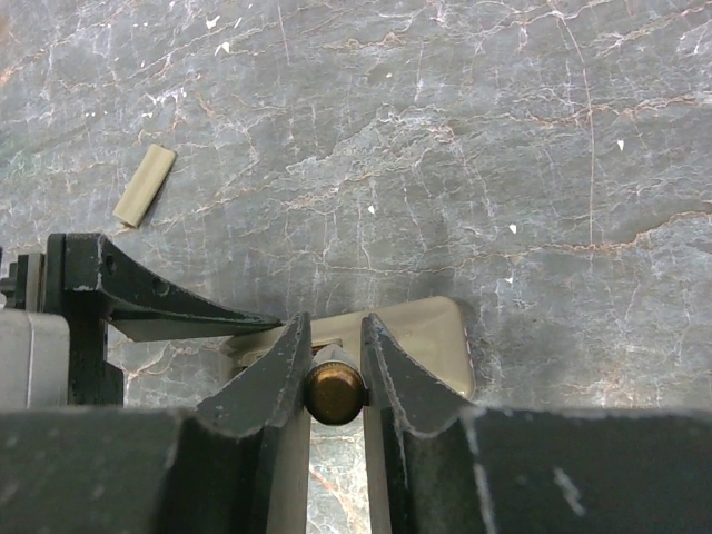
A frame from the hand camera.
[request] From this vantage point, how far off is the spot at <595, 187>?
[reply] 21.4 centimeters
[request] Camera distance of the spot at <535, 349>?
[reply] 21.3 centimeters
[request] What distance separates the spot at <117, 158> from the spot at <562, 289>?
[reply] 30.3 centimeters
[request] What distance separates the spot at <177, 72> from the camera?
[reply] 32.8 centimeters
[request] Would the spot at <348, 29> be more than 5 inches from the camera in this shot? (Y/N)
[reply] Y
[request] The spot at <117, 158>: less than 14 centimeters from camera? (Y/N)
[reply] N
